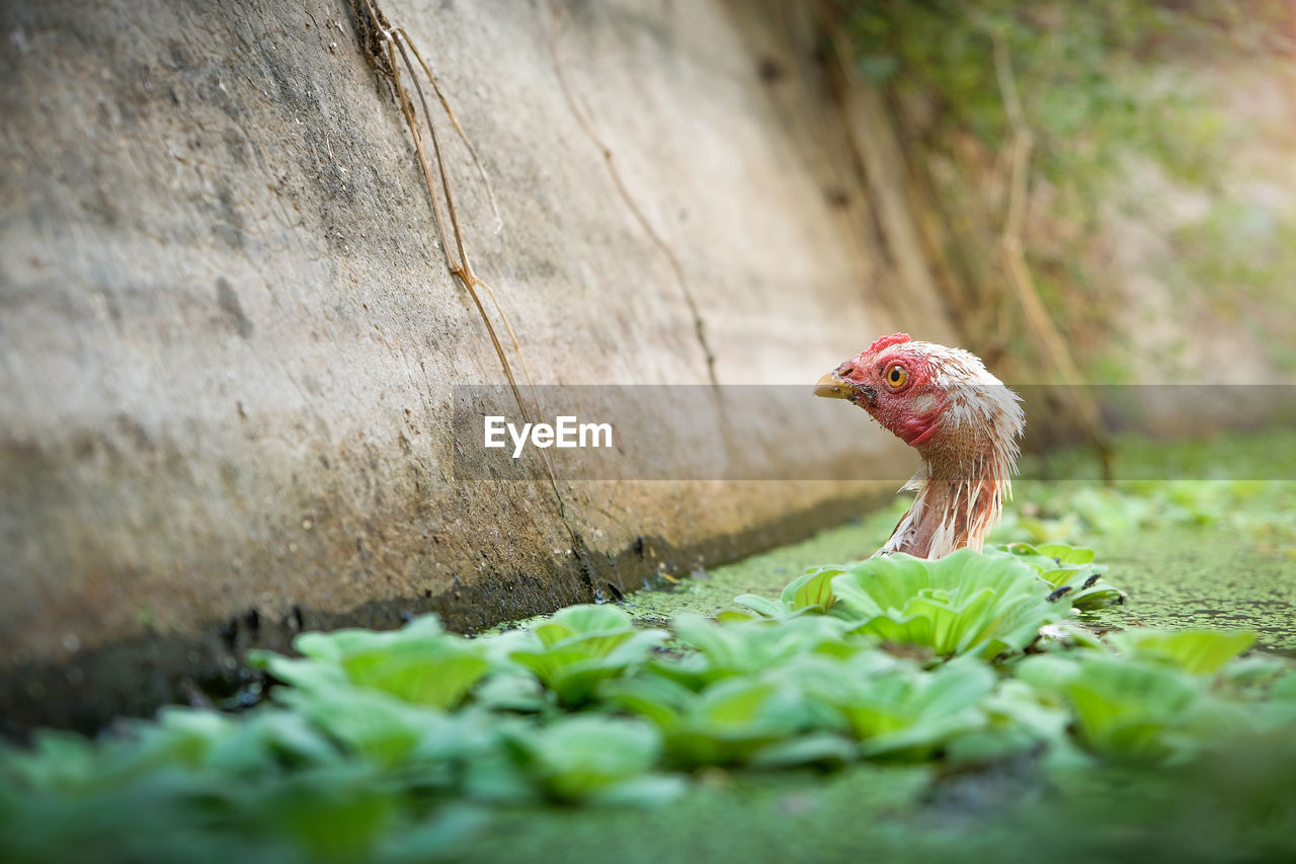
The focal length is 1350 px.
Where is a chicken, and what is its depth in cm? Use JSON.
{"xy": [939, 435], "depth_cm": 70.4}
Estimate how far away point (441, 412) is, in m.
0.663
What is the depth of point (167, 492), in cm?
52.2
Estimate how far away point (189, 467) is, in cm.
53.3
